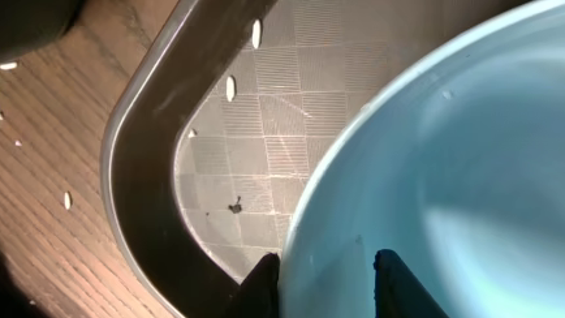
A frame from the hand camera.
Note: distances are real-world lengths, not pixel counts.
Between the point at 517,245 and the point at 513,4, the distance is 6.1 cm.
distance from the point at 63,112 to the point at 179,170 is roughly 4.8 cm
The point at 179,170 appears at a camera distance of 13.8 cm.
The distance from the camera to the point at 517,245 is 10.7 cm.
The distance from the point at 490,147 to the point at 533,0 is 3.5 cm.
